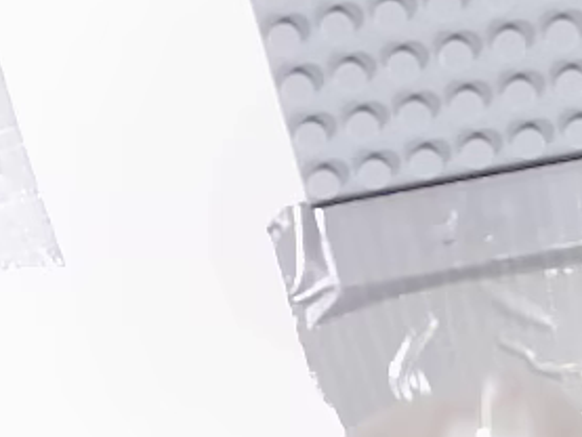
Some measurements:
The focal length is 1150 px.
Depth estimate for the spot at pixel x=204, y=127, please.
approximately 18.8 centimetres

How far is the spot at pixel x=22, y=150 from the spot at pixel x=45, y=99?
approximately 1.1 centimetres

I want to know how far the spot at pixel x=314, y=324 is from the camera.
approximately 20.2 centimetres

What is the Euclidean distance between the spot at pixel x=204, y=127 and the spot at pixel x=213, y=101?
approximately 0.5 centimetres

depth of the spot at pixel x=347, y=337
approximately 20.3 centimetres

